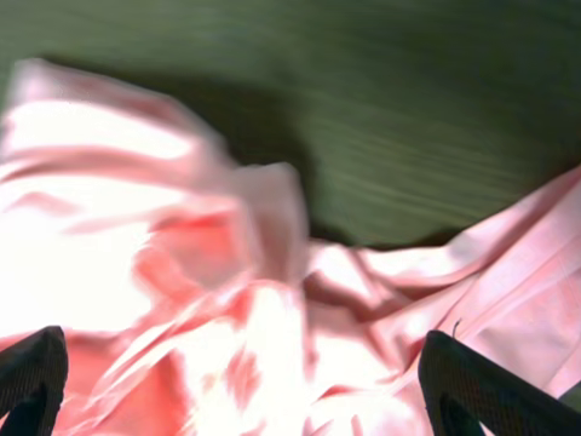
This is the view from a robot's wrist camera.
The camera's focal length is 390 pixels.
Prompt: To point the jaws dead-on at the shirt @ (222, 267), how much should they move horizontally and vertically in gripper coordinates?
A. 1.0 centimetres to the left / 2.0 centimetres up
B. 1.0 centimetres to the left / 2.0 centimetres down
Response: B

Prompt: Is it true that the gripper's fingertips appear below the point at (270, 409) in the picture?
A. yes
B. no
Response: B

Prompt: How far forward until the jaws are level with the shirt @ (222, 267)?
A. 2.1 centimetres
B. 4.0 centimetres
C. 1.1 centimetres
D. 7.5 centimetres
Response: D

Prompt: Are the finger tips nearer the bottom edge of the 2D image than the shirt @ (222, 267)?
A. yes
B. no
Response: A

